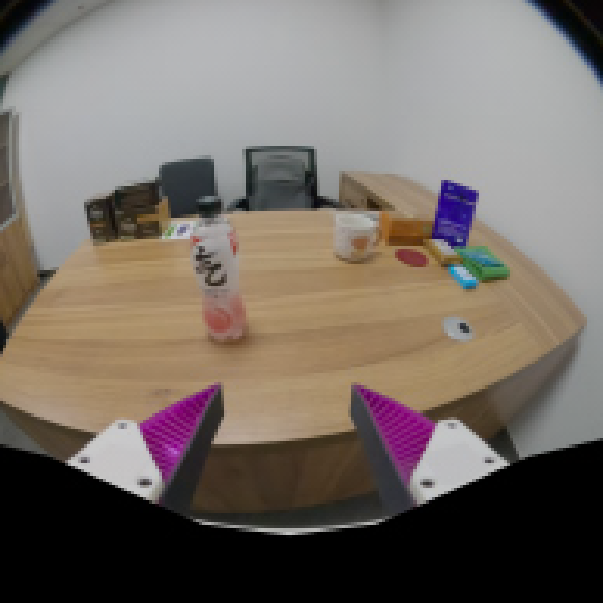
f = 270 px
range to the purple upright box near 458,212: 0.674 m
pixel of the white cup-like vessel: 355,237
the spot at 197,303 z distance from camera: 0.471 m
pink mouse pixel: not in the image
the long oval light-wood counter near 128,362 camera distance: 0.347 m
